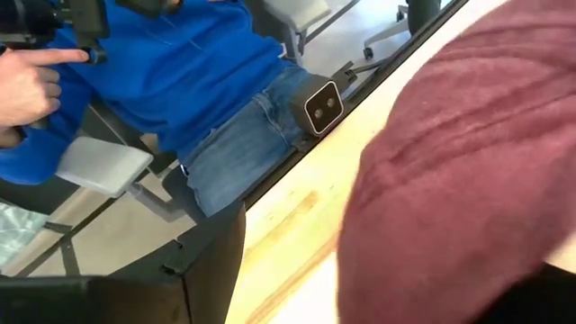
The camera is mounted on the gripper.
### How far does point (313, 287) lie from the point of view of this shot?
It's 223 mm away.

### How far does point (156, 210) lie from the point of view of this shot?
It's 797 mm away.

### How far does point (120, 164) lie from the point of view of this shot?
It's 535 mm away.

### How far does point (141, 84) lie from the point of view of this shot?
It's 587 mm away.

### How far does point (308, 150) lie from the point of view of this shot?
It's 311 mm away.

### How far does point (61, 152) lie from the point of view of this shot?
It's 588 mm away.

